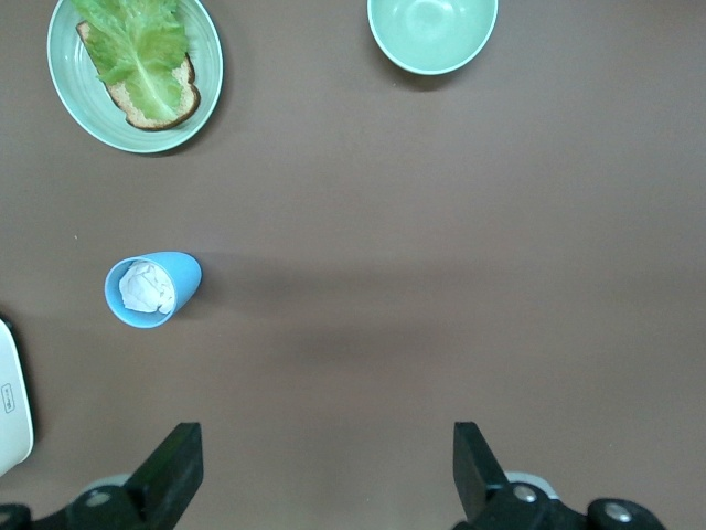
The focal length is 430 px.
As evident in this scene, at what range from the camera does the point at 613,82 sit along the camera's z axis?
495mm

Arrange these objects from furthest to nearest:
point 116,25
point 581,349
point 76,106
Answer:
point 581,349, point 76,106, point 116,25

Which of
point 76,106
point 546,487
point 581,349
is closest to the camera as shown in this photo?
point 76,106

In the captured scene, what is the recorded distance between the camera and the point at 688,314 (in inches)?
21.71

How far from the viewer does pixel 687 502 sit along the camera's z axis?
61.0cm

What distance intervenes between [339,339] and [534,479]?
34.6cm

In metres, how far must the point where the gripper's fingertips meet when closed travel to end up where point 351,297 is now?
0.393

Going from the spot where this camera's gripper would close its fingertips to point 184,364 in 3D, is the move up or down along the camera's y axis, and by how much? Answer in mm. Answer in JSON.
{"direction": "down", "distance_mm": 68}

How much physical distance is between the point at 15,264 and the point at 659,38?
2.744 ft

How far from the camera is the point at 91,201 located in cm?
53.7

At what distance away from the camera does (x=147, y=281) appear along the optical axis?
1.636ft

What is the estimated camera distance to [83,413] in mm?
601

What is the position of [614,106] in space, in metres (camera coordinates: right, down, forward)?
(0.305, -0.193, 0.500)

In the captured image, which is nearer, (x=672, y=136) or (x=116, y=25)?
(x=116, y=25)

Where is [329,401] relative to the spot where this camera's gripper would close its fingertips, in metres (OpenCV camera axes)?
(-0.027, 0.119, 0.424)

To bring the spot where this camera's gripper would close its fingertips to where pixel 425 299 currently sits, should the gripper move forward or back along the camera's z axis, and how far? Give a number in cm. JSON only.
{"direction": "forward", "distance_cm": 39.0}

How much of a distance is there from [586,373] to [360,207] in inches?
14.83

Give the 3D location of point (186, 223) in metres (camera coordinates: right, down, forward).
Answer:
(-0.215, -0.059, 0.541)

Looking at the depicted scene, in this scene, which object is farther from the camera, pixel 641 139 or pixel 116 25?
pixel 641 139

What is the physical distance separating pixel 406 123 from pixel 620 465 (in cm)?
55.7

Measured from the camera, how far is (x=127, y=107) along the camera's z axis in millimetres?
492

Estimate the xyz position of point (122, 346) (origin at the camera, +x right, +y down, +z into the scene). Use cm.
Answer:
(-31.8, 10.4, 57.8)

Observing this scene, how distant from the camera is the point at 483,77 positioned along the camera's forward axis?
0.497 metres

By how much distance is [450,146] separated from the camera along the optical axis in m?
0.514

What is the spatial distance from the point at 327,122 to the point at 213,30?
0.521 feet

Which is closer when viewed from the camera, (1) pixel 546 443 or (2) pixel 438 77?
(2) pixel 438 77

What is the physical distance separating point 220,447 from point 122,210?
0.351 meters
